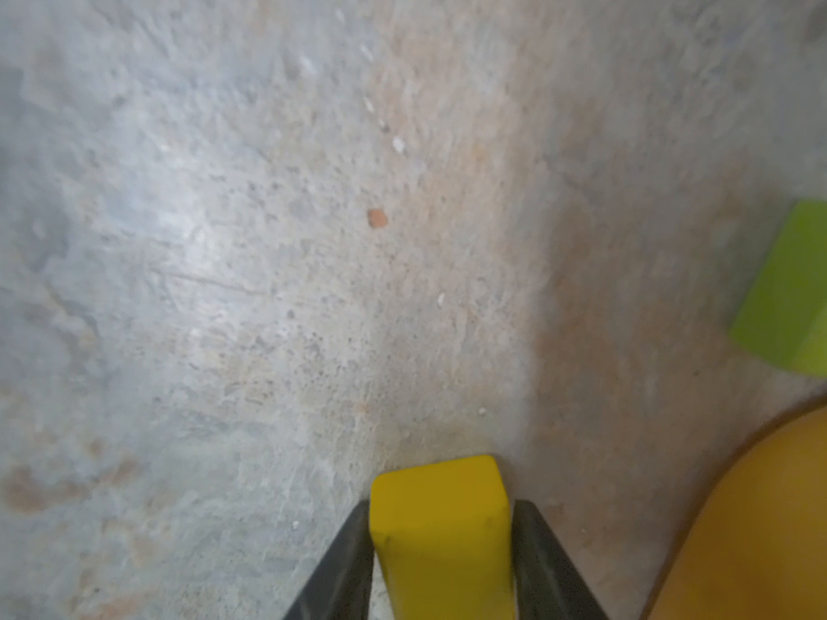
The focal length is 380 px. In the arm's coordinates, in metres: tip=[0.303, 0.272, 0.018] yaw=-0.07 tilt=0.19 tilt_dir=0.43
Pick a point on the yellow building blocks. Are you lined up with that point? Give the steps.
Yellow building blocks: at (439, 542)
Spot straight below the gripper: (445, 517)
Error right in the image: about -0.004 m
Error up in the image: about 0.009 m (measured parallel to the ground, though from here the point appears below the landing spot)
Image right, in the arm's axes = (cos(yaw), sin(yaw)) = (cos(-0.07), sin(-0.07)) = (0.998, -0.070)
Image up, in the arm's axes = (-sin(yaw), cos(yaw)) = (0.070, 0.998)
Move = error right * image right + error up * image up = -0.004 * (0.998, -0.070) + 0.009 * (0.070, 0.998) = (-0.003, 0.009) m
Goal = tip + move = (0.303, 0.272) + (-0.003, 0.009) = (0.300, 0.281) m
Distance to move = sqrt((-0.003)^2 + 0.009^2) = 0.009 m
Lined up (within 0.02 m)? 0.009 < 0.02, so yes
